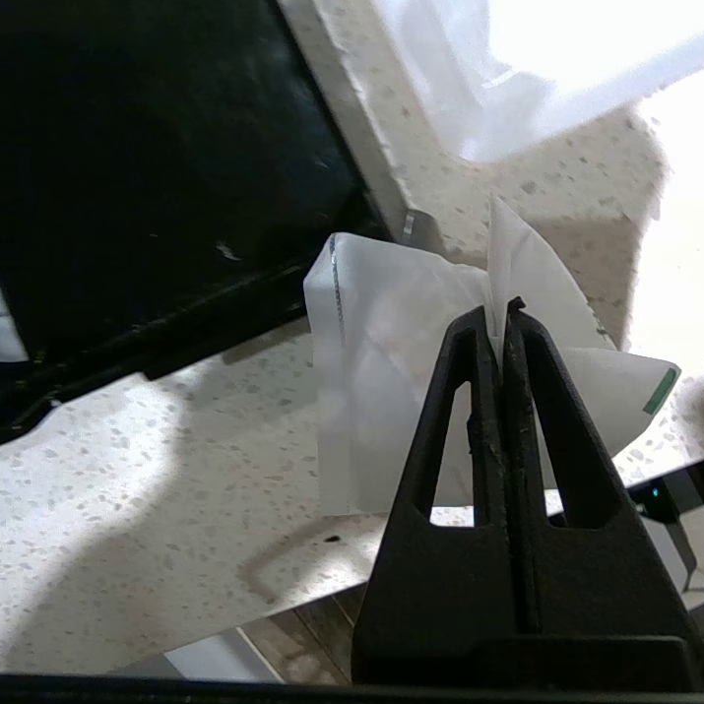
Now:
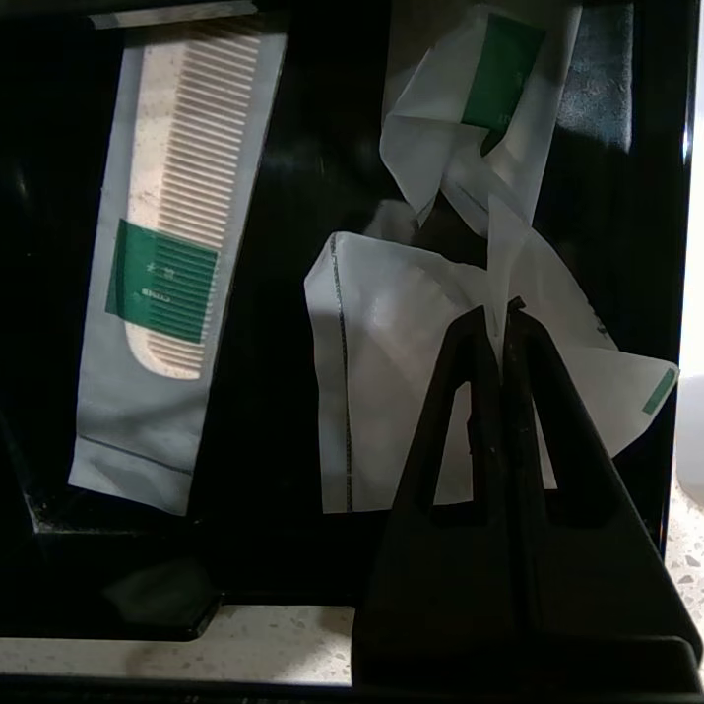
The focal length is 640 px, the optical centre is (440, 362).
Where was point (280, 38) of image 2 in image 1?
out of view
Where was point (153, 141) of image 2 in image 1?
out of view
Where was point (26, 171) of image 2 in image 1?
out of view
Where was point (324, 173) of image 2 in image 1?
out of view
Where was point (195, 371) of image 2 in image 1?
out of view
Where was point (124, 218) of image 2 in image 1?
out of view
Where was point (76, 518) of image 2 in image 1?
out of view
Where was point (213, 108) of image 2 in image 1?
out of view
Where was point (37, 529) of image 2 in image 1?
out of view
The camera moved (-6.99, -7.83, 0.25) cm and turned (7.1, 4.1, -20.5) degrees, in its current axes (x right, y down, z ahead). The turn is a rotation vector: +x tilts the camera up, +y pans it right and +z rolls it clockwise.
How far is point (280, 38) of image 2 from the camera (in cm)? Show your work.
Same point in image 1: out of view, so can't triangulate
Depth by eye ≈ 15.7 cm
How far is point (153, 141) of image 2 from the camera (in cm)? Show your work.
Same point in image 1: out of view, so can't triangulate
Depth by eye ≈ 16.5 cm
